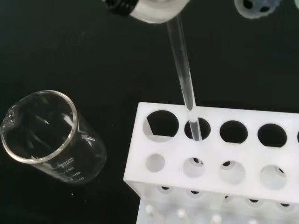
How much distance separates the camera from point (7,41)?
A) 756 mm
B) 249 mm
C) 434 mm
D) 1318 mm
C
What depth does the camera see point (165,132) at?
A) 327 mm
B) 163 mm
A
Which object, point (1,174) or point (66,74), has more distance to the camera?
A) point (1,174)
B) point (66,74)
B
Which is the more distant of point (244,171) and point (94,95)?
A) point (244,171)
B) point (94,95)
B
